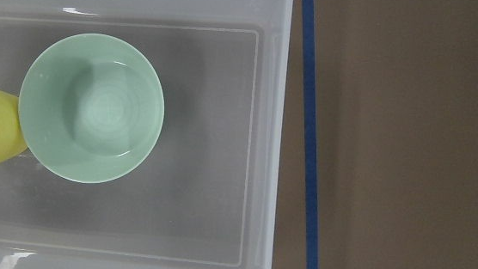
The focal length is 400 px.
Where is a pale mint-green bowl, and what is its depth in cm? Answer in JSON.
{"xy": [93, 104], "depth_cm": 36.2}
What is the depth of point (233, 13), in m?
0.33
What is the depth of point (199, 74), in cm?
35.6
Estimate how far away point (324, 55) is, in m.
0.35
